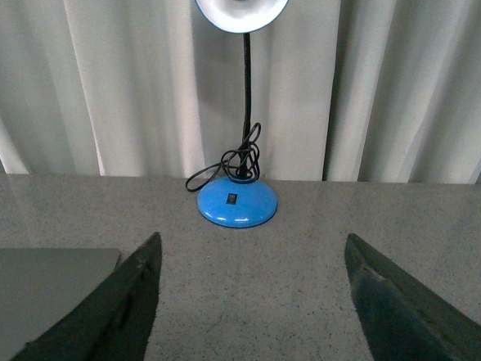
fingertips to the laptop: left by 0.262 m, down by 0.262 m and forward by 0.192 m
